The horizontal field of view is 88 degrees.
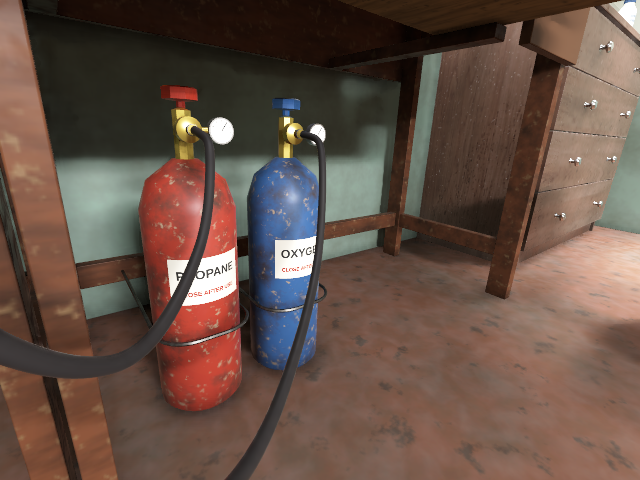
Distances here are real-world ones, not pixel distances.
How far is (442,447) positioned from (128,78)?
0.91 meters

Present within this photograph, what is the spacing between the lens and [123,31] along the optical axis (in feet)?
2.23

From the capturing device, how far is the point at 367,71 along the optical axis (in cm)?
102.9

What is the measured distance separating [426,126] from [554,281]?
745 millimetres

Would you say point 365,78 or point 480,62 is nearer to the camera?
point 365,78

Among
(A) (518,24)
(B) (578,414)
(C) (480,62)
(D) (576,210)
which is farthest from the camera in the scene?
(D) (576,210)

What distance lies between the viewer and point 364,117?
3.746 ft

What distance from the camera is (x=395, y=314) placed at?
864mm

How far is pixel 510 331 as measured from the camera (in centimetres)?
80.9

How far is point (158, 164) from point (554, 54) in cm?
90.8

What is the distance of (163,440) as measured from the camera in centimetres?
49.0

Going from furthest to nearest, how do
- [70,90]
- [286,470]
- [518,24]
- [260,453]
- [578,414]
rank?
[518,24] → [70,90] → [578,414] → [286,470] → [260,453]

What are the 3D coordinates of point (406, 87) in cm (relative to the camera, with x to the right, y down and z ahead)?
(29.2, -51.5, 111.5)

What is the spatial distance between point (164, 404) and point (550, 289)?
3.667ft

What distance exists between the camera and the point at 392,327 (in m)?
0.81

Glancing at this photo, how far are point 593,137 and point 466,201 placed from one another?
56.4cm

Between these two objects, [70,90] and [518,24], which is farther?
[518,24]

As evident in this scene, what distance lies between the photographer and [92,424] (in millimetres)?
335

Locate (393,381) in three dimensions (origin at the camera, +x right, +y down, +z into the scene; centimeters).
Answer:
(14.0, 26.9, 62.8)

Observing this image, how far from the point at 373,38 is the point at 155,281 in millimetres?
950

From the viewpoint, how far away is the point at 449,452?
49.1 cm

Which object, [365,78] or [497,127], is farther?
[497,127]

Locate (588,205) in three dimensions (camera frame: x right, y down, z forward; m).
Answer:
(1.245, -0.160, 1.532)
